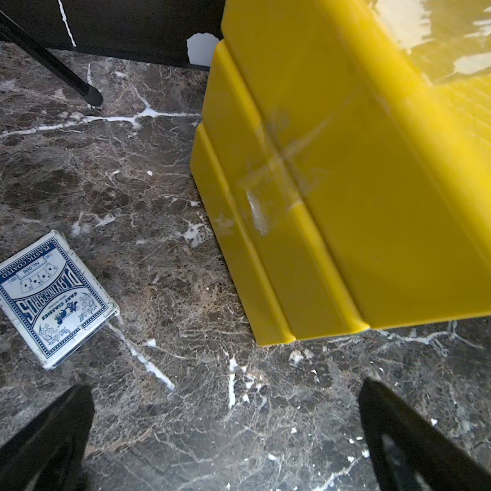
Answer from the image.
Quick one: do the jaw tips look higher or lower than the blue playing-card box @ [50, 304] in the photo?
Lower
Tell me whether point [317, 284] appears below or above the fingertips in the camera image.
Above
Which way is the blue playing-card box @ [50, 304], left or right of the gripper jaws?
Left
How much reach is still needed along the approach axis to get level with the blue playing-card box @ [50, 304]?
118 mm
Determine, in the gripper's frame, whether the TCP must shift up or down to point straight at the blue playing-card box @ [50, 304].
Down
